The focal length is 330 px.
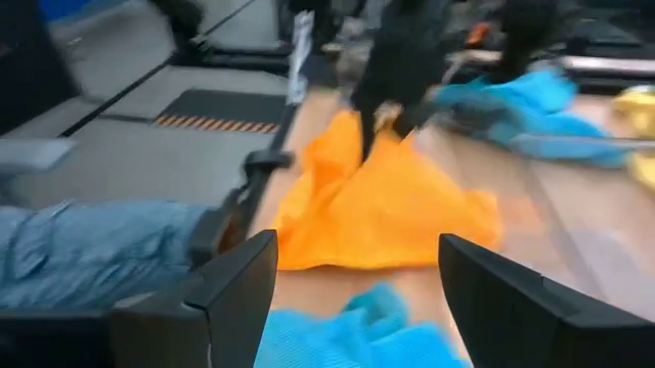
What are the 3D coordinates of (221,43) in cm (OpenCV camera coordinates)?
(-21.7, -28.5, 65.9)

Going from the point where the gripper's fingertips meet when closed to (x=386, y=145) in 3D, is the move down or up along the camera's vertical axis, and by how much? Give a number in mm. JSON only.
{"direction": "up", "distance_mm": 56}

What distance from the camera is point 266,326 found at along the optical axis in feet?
0.734

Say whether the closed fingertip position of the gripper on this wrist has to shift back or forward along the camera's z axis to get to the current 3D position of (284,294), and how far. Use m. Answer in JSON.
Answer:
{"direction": "forward", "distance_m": 0.168}

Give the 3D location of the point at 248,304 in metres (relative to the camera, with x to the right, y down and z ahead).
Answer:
(-0.019, 0.028, 0.077)

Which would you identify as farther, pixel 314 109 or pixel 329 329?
pixel 314 109

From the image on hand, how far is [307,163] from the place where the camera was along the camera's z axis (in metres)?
0.395

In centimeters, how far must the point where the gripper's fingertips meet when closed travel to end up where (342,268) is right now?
19.7

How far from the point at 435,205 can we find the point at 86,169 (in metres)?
1.983

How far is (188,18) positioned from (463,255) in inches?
25.35

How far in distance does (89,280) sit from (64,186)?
1.679 meters

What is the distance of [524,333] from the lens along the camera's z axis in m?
0.066

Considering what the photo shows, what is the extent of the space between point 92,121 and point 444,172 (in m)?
2.390

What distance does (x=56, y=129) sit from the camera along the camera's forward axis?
2056 millimetres

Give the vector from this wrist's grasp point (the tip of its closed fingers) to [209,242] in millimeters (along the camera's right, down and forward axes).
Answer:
(-103, 25, 144)

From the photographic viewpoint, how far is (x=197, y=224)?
0.883 ft

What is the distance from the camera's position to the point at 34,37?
209.7 cm

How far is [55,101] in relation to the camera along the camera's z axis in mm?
2288

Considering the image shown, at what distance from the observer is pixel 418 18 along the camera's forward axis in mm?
274

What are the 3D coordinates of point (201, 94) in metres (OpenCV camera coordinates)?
(-0.917, -0.651, 2.352)

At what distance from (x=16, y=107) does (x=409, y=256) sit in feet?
8.965

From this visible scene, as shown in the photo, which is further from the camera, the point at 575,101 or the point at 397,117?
the point at 575,101

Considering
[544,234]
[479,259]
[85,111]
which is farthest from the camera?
[85,111]

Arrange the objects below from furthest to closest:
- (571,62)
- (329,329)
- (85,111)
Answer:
1. (85,111)
2. (571,62)
3. (329,329)

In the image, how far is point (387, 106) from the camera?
0.305 m

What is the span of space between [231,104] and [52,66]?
125.3 centimetres

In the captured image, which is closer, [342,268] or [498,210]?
[342,268]
